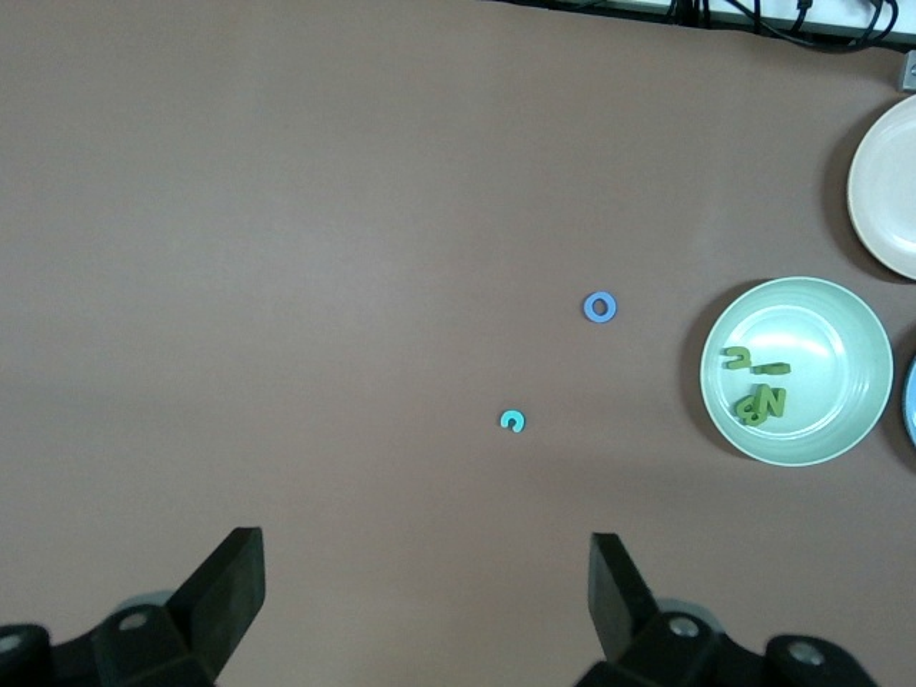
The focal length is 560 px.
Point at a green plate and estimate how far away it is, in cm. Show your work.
Location: (809, 322)
Opposite edges: (796, 278), (796, 465)
Size in the image = 465 - 278 = 187 px
True size: about 19.7 cm
Distance from the camera = focal length * true size / size in the image = 560 * 19.7 / 187 = 59.0 cm
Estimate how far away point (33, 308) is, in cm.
61.6
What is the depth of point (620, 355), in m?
0.602
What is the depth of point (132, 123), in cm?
60.4
